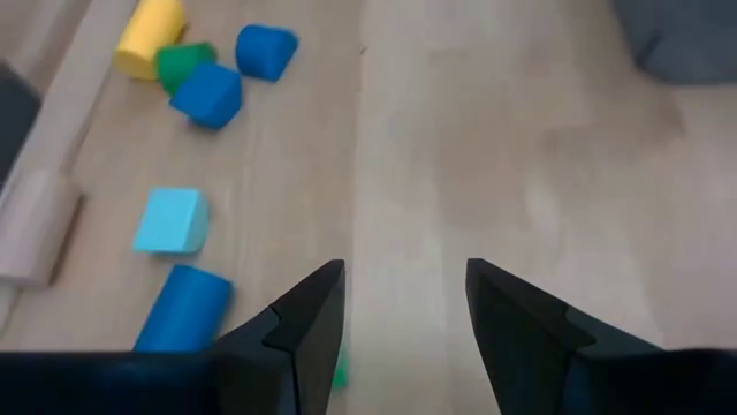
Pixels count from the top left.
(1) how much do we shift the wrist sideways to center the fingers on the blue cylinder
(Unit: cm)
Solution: 9.5 centimetres left
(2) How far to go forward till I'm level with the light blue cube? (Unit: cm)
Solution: ~8.5 centimetres
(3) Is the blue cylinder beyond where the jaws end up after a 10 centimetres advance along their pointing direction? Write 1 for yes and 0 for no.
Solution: 0
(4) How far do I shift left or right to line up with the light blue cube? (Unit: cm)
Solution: 11.7 centimetres left
